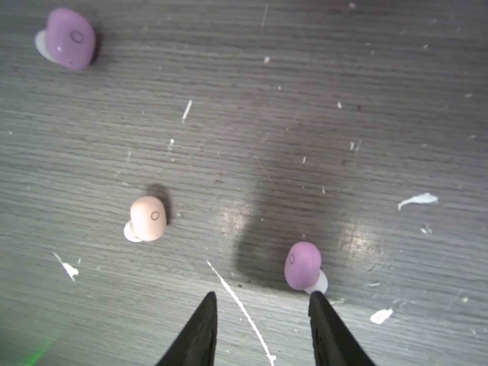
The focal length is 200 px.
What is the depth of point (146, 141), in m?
0.104
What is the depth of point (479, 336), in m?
0.102
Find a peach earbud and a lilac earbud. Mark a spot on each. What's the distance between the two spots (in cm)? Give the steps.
Peach earbud: pixel (145, 227), depth ≈ 10.1 cm
Lilac earbud: pixel (65, 42), depth ≈ 8.7 cm
Gap in the image plane ≈ 8.1 cm
Depth gap = 10.1 - 8.7 = 1.4 cm
Distance = sqrt(gap in the image plane^2 + depth gap^2) = sqrt(8.1^2 + 1.4^2) = 8.2 cm
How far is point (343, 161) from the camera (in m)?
0.092
